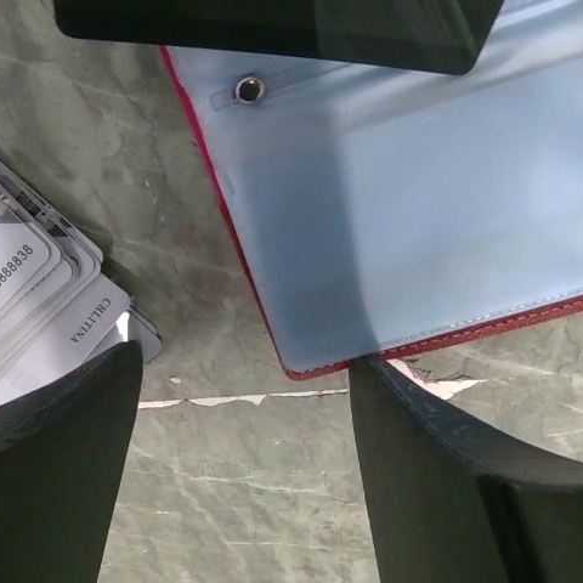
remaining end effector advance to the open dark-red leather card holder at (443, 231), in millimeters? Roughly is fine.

7

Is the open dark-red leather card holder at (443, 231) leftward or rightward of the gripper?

right

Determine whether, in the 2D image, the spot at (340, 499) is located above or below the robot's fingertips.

below

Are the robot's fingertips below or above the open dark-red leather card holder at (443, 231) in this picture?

below

